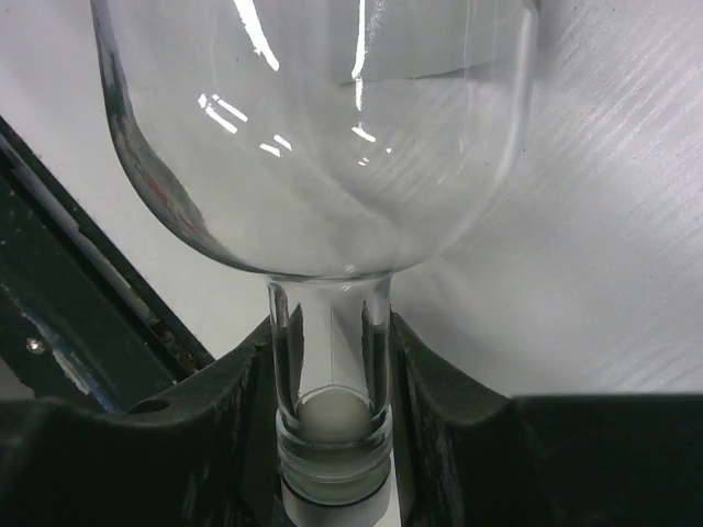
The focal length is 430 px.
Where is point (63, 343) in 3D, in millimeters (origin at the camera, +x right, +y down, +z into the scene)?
(-180, 48, 264)

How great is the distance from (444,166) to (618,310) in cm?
6.9

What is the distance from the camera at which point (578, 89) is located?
11.8 centimetres

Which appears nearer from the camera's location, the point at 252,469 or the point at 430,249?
the point at 252,469

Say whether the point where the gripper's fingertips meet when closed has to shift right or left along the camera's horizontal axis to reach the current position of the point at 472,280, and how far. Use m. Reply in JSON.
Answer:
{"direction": "right", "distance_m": 0.046}

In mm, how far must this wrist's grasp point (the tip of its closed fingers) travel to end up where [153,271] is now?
115

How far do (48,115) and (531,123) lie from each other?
231 mm

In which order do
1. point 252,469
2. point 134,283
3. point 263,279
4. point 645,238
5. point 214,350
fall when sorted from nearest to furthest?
1. point 252,469
2. point 645,238
3. point 263,279
4. point 214,350
5. point 134,283

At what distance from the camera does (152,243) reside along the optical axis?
20.8cm

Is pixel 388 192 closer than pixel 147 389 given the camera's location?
Yes

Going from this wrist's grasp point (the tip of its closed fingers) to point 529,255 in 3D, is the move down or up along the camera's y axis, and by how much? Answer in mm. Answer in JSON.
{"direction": "up", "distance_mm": 23}

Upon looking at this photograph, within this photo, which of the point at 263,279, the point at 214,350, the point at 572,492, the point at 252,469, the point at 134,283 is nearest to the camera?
the point at 572,492

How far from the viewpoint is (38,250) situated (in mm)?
254

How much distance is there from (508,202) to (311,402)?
8.4 centimetres

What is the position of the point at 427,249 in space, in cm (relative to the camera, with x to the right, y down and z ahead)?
(2.5, -0.6, 14.8)

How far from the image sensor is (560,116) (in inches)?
4.80

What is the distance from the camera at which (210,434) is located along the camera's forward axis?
0.065 m

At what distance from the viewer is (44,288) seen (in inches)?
10.24

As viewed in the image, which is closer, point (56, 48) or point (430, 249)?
point (430, 249)

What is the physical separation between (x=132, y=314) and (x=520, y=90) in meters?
0.220

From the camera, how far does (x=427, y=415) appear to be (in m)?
0.067

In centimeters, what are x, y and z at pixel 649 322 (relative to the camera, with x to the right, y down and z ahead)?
(8.7, 1.7, 12.5)

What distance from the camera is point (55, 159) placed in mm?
225

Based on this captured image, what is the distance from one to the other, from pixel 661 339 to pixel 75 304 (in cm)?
28.4

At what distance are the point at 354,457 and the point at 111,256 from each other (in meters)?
0.185

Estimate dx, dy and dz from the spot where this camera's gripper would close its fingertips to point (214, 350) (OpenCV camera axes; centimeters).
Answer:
(-6.2, 2.1, 5.9)

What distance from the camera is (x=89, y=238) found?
0.238 m
